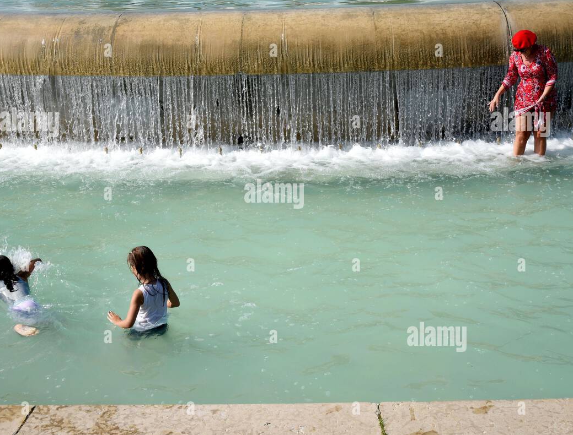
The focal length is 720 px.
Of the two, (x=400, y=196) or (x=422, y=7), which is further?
(x=422, y=7)

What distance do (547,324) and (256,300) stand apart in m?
1.94

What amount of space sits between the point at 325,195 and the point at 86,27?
3459 mm

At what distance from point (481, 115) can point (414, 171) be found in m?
1.38

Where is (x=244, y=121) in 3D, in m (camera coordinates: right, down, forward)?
(-0.48, -1.10, 8.30)

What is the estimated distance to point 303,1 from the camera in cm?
1102

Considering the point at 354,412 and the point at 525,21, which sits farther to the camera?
the point at 525,21

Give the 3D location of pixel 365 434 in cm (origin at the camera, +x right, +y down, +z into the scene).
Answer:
(33, 90, 300)

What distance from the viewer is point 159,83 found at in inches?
320

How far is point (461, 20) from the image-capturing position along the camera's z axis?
26.2 ft

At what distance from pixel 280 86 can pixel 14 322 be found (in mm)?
4368

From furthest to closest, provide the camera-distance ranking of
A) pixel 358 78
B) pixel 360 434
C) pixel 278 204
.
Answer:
pixel 358 78 → pixel 278 204 → pixel 360 434

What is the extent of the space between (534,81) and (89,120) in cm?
500

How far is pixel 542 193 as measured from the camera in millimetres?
6915

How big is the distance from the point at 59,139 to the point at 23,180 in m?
1.10

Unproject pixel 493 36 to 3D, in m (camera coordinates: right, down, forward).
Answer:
(2.27, -1.99, 7.94)

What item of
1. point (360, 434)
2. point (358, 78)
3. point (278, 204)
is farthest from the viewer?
point (358, 78)

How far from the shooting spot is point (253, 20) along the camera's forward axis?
8.01 meters

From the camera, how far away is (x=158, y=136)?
8.43 m

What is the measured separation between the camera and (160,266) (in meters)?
5.63

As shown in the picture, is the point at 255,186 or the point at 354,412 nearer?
the point at 354,412

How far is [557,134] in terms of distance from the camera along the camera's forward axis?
8.59 m

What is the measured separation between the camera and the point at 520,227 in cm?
616
